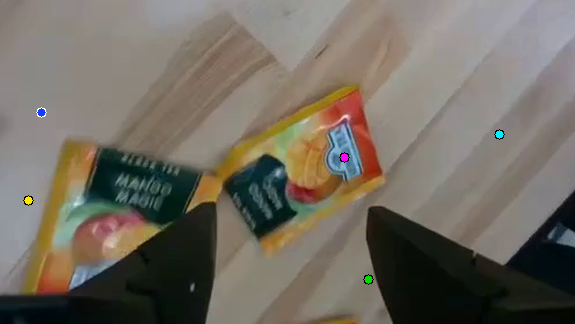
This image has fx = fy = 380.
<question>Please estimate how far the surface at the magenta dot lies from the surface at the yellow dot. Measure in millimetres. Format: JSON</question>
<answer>{"value_mm": 141}</answer>
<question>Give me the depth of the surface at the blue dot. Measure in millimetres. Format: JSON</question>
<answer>{"value_mm": 129}</answer>
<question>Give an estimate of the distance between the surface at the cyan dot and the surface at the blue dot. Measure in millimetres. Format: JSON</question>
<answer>{"value_mm": 257}</answer>
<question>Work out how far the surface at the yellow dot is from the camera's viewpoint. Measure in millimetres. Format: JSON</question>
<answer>{"value_mm": 140}</answer>
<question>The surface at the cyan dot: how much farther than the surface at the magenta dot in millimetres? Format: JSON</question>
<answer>{"value_mm": 59}</answer>
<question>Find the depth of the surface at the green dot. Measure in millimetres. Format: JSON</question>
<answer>{"value_mm": 261}</answer>
